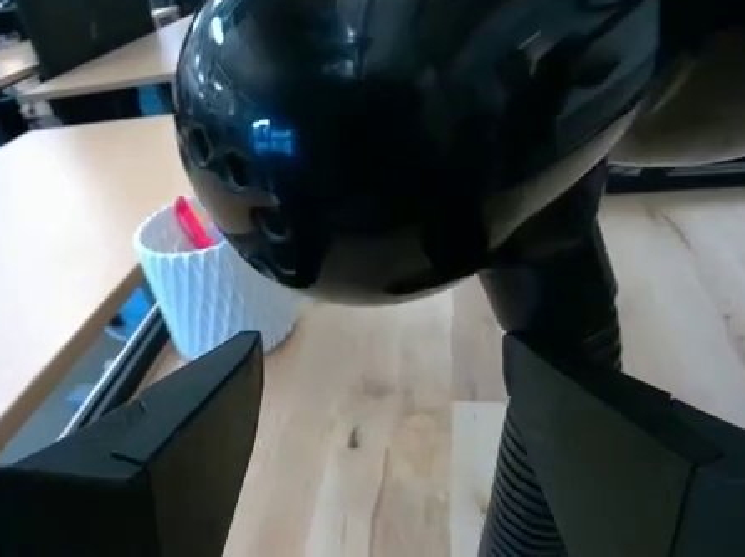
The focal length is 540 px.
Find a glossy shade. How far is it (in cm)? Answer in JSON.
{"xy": [412, 87], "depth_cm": 7.0}
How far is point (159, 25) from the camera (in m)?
3.253
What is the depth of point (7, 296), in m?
0.706
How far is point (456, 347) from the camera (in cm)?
46.1
